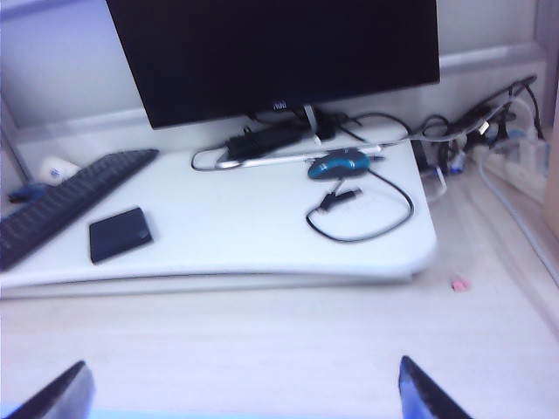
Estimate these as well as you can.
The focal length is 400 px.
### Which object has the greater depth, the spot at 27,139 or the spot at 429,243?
The spot at 27,139.

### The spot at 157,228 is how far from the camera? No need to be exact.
582 mm.

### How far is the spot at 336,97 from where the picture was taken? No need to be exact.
689 mm.

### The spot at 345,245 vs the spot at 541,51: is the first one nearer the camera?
Yes.

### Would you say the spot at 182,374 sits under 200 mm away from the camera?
No.

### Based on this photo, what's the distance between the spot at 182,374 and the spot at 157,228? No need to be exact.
239 mm.

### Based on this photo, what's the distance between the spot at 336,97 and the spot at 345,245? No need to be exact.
338 mm.

